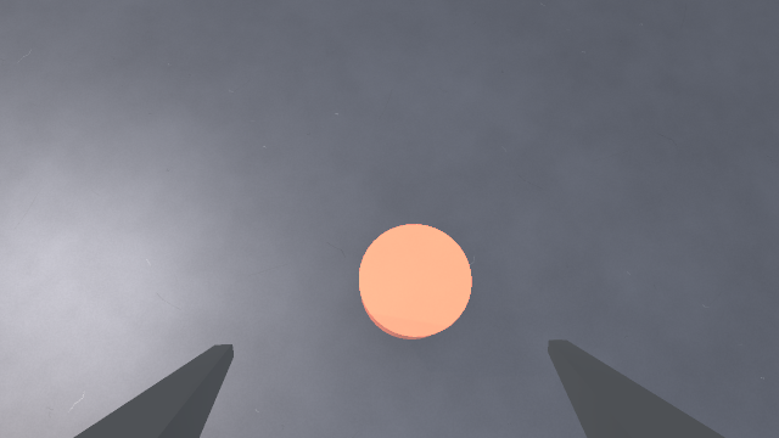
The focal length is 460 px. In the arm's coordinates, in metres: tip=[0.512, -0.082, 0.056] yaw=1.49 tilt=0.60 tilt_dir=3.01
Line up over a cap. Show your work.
Cap: pixel (414, 281)
Spot straight below the gripper: (385, 350)
Error right in the image ≈ 0.012 m
Error up in the image ≈ 0.027 m
Image right, in the arm's axes = (cos(yaw), sin(yaw)) = (cos(1.49), sin(1.49)) = (0.081, 0.997)
Image up, in the arm's axes = (-sin(yaw), cos(yaw)) = (-0.997, 0.081)
Move = error right × image right + error up × image up = 0.012 × (0.081, 0.997) + 0.027 × (-0.997, 0.081) = (-0.026, 0.014) m
Target = tip + move = (0.512, -0.082) + (-0.026, 0.014) = (0.486, -0.068) m
Distance to move = √((-0.026)² + 0.014²) = 0.030 m
Already lined up (within 0.02 m)? 0.030 ≥ 0.02, so no
